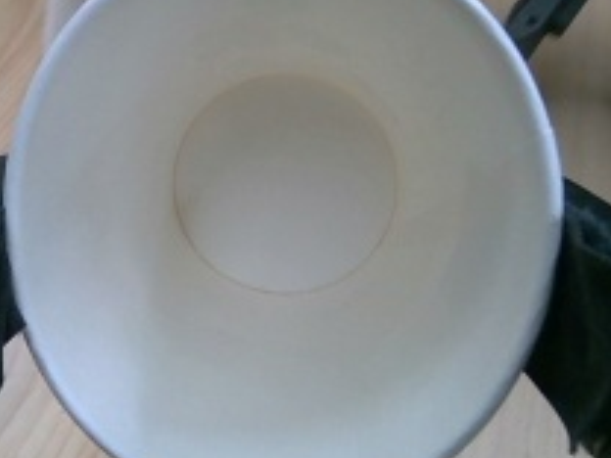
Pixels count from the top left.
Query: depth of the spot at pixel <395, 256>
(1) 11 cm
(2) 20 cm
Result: 1
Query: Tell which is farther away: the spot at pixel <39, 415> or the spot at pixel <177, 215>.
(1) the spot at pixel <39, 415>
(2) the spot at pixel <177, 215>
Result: 1
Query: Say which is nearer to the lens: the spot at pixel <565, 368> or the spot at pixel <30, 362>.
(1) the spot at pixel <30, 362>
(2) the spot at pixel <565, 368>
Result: 2
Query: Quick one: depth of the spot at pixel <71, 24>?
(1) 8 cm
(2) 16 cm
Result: 1
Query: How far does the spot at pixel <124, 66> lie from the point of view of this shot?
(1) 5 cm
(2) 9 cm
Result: 2
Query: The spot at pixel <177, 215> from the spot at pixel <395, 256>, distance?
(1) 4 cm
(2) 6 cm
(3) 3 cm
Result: 1
